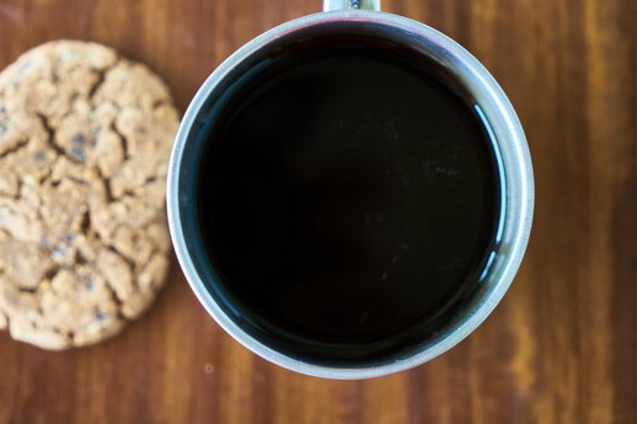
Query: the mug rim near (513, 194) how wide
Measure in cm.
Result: 8.3 centimeters
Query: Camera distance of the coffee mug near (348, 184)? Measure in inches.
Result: 10.5 inches
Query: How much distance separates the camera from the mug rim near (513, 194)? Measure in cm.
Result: 25.8 centimeters
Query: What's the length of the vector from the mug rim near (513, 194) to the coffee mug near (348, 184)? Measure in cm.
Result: 3.9 centimeters
